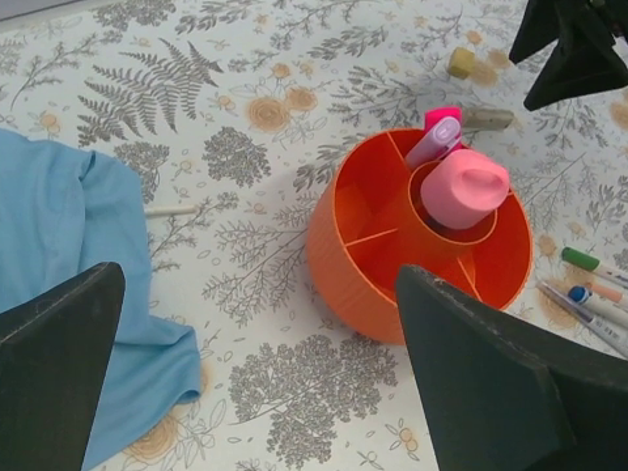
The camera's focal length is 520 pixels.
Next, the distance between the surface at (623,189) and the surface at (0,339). 24.4 inches.
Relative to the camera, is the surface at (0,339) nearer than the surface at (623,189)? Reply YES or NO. YES.
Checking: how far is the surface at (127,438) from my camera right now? 12.9 inches.
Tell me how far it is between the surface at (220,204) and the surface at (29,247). 5.9 inches.
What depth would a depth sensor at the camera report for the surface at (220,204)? 16.7 inches.
